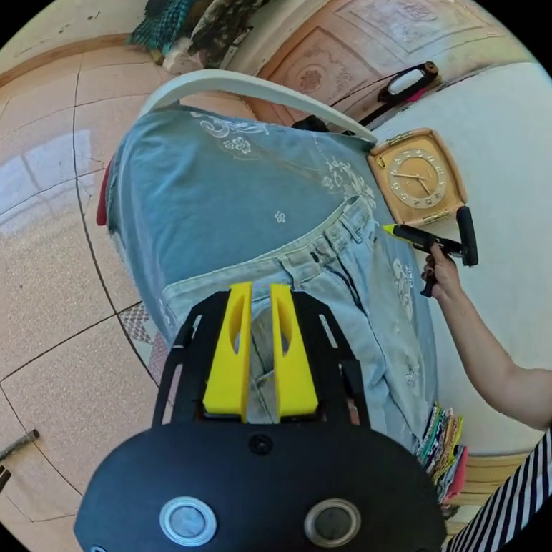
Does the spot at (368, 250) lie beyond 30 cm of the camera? Yes.
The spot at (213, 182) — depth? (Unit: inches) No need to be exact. 12 in.
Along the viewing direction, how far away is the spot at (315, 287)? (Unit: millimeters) 397 mm.
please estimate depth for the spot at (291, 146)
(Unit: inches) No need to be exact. 19 in.
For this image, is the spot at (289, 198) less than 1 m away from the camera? Yes.
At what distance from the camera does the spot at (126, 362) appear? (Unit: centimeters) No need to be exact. 62 cm.
